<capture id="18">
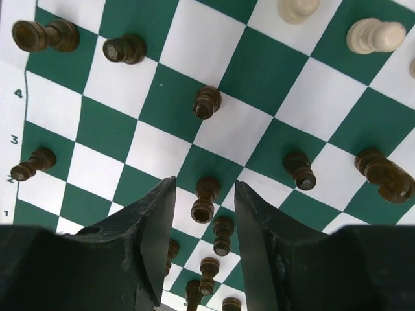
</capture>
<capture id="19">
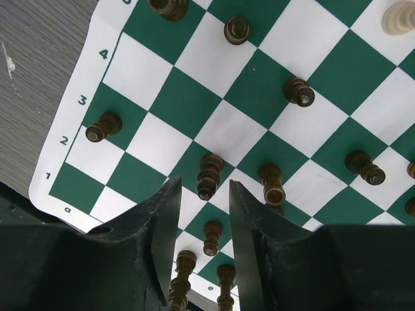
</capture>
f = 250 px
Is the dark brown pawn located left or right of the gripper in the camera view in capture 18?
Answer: Left.
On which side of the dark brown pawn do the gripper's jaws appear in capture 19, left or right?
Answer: Left.
